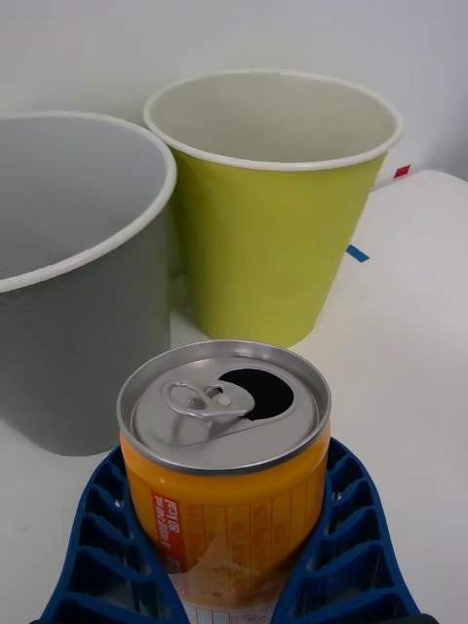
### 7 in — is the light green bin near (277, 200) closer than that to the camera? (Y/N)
N.

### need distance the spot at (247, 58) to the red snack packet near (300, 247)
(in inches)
The camera can't see the red snack packet from here.

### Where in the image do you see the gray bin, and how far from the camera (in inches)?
(78, 284), 7.4 in

